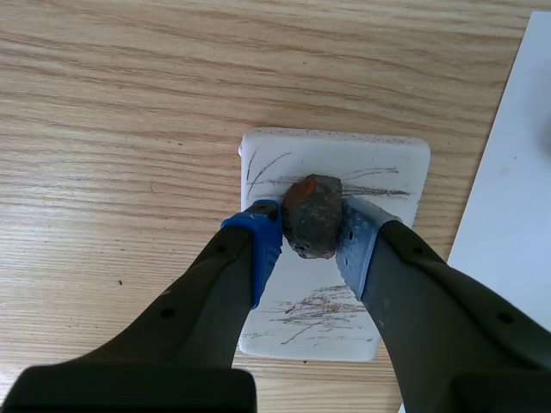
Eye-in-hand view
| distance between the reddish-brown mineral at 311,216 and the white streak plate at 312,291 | 0.03 m. |
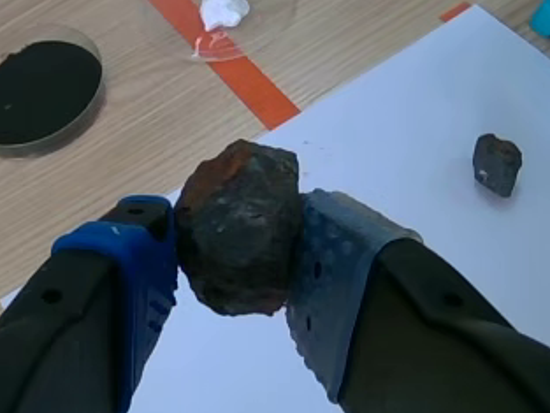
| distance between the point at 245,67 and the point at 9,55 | 0.14 m. |
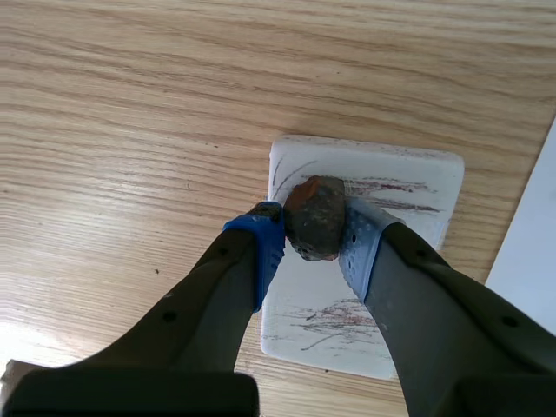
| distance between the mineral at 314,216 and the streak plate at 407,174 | 0.04 m. |
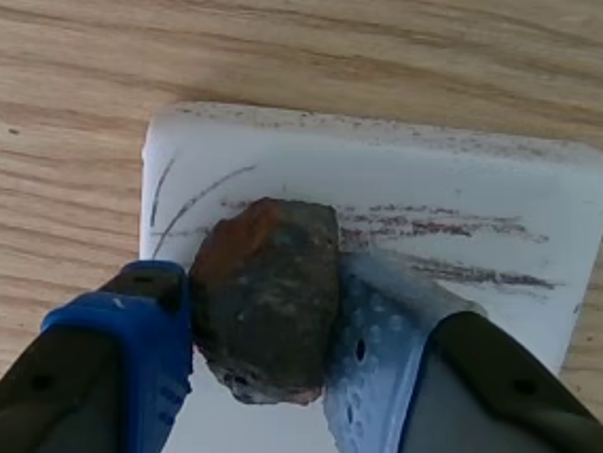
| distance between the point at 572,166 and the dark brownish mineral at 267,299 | 0.05 m. |
